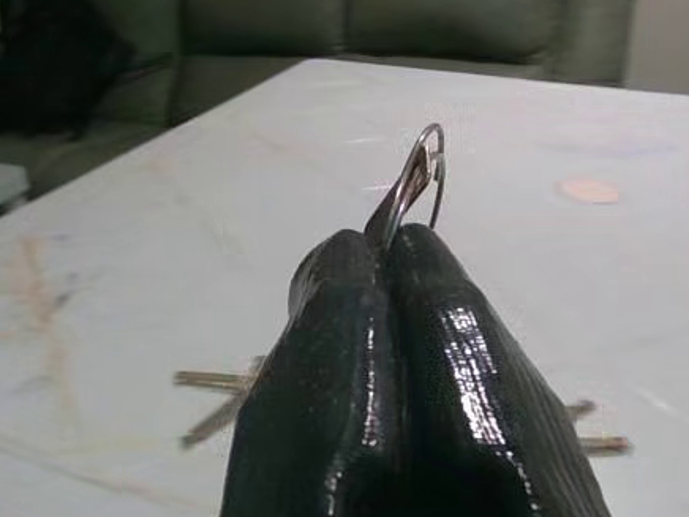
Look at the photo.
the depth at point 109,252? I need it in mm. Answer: About 372 mm.
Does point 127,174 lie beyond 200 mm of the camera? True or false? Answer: True.
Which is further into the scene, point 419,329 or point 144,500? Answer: Point 144,500.
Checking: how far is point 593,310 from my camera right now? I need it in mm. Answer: About 327 mm.
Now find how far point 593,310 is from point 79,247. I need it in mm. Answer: About 286 mm.
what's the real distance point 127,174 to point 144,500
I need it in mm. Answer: About 319 mm.
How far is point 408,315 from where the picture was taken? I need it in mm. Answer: About 74 mm.
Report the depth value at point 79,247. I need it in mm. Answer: About 375 mm.
